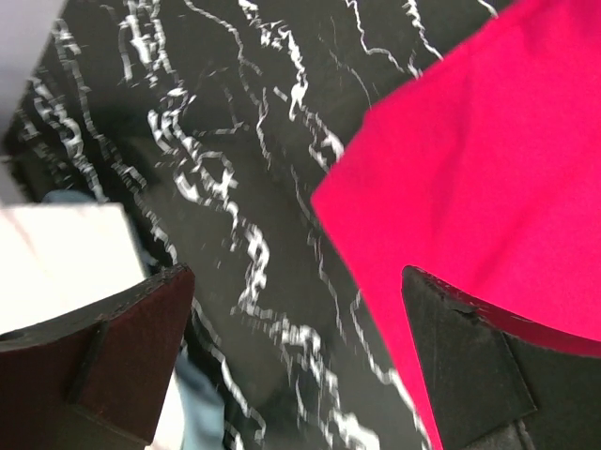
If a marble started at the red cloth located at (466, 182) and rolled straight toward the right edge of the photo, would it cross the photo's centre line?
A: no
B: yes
A
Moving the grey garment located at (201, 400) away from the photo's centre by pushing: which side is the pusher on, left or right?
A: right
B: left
A
